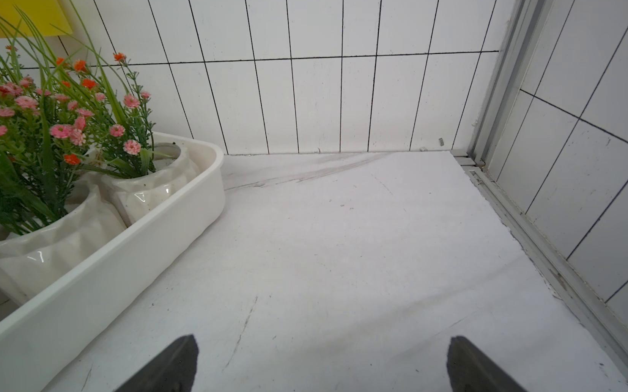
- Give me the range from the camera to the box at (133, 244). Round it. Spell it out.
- twenty centimetres
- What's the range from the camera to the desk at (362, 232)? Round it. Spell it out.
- twenty-nine centimetres
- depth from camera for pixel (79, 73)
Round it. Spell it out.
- twenty centimetres
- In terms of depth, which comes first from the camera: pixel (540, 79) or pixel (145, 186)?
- pixel (145, 186)
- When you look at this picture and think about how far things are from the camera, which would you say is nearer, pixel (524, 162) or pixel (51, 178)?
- pixel (51, 178)
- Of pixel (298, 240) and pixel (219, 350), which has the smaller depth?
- pixel (219, 350)
